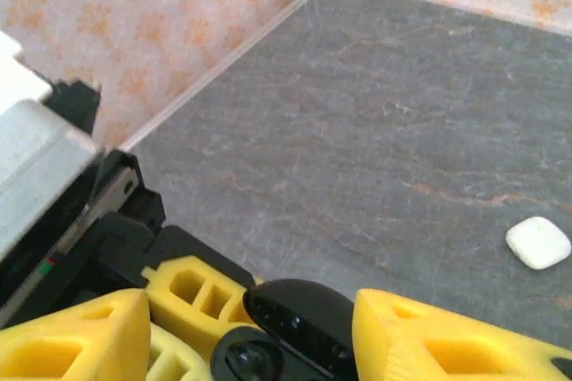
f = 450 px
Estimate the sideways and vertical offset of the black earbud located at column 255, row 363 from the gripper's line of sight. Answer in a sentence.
The gripper is lined up with the black earbud located at column 255, row 363 once it moves 0.001 m to the right and 0.042 m down.

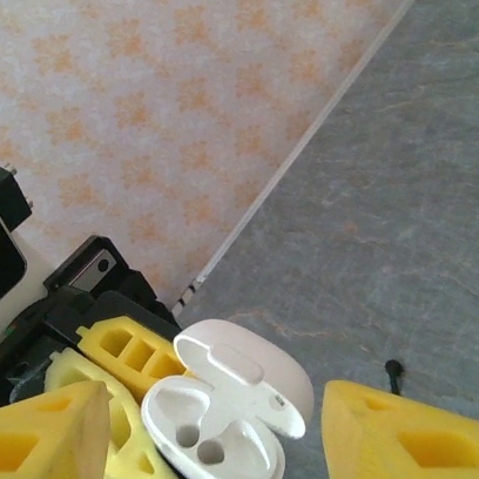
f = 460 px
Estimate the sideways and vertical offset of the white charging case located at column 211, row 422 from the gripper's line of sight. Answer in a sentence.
The gripper is lined up with the white charging case once it moves 0.001 m to the left and 0.031 m down.

